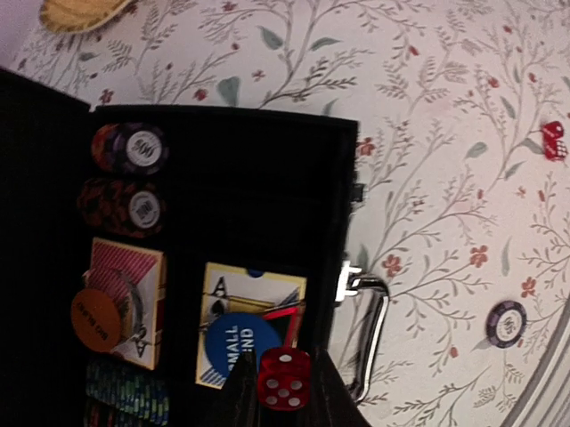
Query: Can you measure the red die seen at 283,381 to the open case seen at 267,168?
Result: Estimated: 149 mm.
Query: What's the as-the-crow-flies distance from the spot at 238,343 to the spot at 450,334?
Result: Looks like 159 mm.
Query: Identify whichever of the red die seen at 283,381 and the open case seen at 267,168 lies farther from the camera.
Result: The open case, by depth.
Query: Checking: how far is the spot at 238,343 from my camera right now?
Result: It's roughly 171 mm from the lens.
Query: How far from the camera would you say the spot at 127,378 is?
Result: Its depth is about 182 mm.
